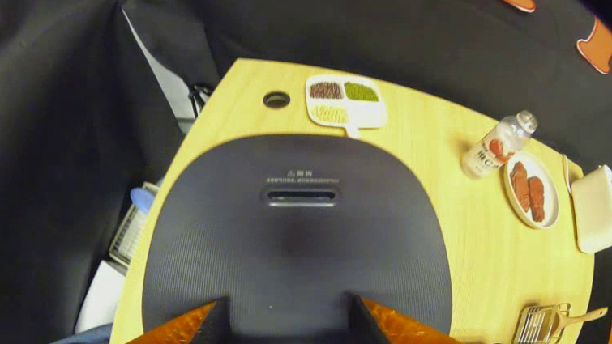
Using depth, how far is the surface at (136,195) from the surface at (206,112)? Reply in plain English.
The estimated distance from the surface at (206,112) to the surface at (136,195) is 554 mm.

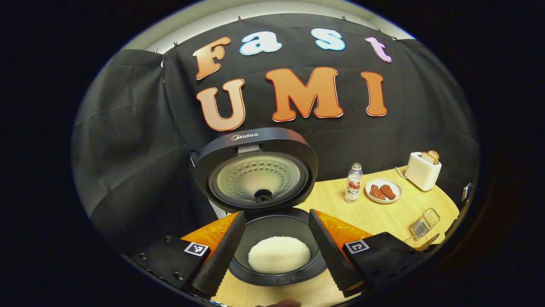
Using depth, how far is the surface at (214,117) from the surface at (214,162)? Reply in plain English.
The estimated distance from the surface at (214,162) to the surface at (214,117) is 594 mm.

